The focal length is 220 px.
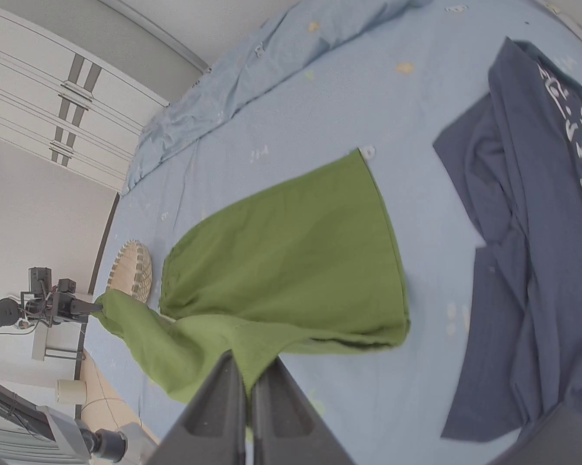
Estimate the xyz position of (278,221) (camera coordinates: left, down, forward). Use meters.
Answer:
(0.020, -0.018, 0.377)

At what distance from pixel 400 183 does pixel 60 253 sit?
3764 mm

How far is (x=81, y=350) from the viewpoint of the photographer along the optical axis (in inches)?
87.42

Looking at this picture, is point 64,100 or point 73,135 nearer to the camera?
point 64,100

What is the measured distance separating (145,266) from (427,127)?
0.695m

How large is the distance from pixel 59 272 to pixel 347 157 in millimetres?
3705

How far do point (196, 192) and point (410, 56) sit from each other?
0.590m

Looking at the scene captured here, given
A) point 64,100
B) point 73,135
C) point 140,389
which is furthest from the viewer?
point 73,135

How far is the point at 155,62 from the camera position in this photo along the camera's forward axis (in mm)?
1059

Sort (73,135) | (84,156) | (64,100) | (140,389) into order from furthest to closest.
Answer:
(84,156) > (73,135) > (64,100) > (140,389)

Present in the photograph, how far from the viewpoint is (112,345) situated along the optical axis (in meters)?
0.603

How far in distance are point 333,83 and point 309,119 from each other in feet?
0.332

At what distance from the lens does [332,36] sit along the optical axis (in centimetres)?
43.5

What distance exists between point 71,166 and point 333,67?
2.581m

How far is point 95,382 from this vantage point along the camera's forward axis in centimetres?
178.0

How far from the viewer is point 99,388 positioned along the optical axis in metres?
1.692

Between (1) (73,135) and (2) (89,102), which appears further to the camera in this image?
(1) (73,135)

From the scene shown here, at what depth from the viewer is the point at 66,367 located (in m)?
1.916

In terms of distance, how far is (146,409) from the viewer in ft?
1.291

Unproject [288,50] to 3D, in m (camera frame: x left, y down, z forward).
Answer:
(-0.014, -0.464, 0.490)

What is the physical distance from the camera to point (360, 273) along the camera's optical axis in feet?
0.898

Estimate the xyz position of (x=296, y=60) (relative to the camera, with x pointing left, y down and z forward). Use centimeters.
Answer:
(-3.2, -43.1, 49.0)

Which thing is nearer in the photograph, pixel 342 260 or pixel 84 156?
pixel 342 260
